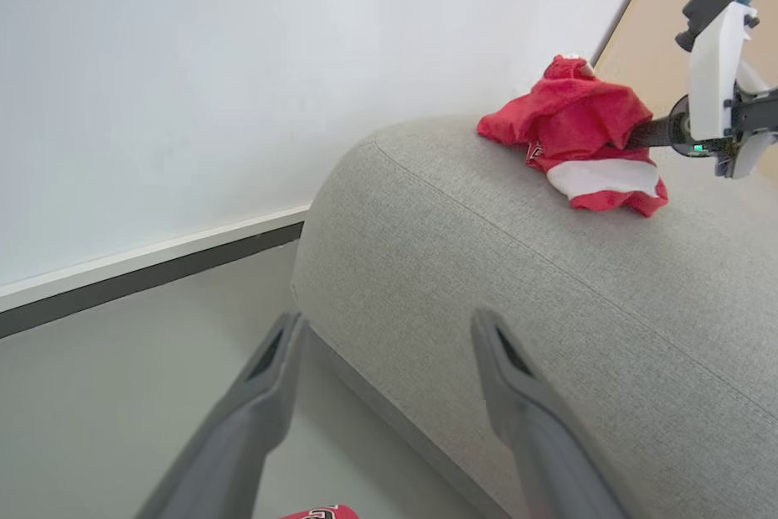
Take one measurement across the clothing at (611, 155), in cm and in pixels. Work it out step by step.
True span ≈ 15.0 cm
Edge pixels: (530, 92), (667, 200)
Span in pixels = √((667 − 530)² + (200 − 92)²) = 174 px
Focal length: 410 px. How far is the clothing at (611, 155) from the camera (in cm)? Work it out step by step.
Distance = focal length × true span ÷ span in pixels = 410 × 15.0 ÷ 174 = 35.3 cm
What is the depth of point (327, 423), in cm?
52.6
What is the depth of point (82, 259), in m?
0.50
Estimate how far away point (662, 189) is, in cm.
34.9
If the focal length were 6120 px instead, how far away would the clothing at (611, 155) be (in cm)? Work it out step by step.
Distance = focal length × true span ÷ span in pixels = 6120 × 15.0 ÷ 174 = 527.6 cm
